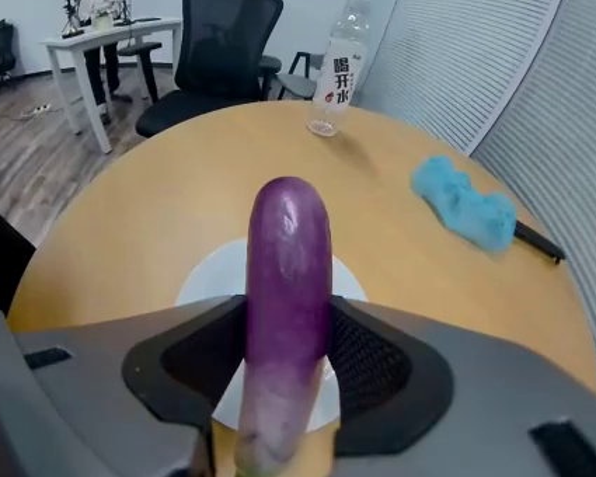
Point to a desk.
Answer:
(104, 35)

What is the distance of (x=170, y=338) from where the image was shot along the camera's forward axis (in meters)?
0.058

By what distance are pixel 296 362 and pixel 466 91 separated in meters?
1.061

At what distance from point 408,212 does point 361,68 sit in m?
0.230

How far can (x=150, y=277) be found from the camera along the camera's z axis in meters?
0.160

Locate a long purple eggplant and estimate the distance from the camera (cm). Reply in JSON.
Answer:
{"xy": [283, 316], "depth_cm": 9.5}

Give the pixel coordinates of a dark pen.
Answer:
[537, 243]

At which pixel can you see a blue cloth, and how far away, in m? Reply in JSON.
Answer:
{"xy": [463, 199], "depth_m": 0.292}

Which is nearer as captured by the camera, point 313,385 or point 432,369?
point 432,369

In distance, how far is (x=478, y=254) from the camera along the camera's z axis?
0.887 feet

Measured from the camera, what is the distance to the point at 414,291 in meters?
0.215

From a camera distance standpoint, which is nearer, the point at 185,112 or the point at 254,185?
the point at 254,185

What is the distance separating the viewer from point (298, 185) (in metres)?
0.106

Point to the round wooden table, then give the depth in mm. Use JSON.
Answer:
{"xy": [145, 205], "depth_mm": 191}

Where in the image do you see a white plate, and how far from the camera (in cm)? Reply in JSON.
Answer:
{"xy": [209, 270], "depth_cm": 16.9}

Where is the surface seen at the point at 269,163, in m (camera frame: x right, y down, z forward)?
(-0.038, -0.101, 0.272)

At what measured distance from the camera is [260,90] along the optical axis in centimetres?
93.0

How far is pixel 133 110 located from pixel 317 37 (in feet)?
6.603

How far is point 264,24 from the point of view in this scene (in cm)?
69.3

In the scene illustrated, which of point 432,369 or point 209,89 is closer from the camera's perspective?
point 432,369

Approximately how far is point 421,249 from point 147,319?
10.92 inches

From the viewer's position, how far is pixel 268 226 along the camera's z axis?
10.0 centimetres

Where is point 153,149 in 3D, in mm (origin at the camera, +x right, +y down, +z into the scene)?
(-198, -114, 234)
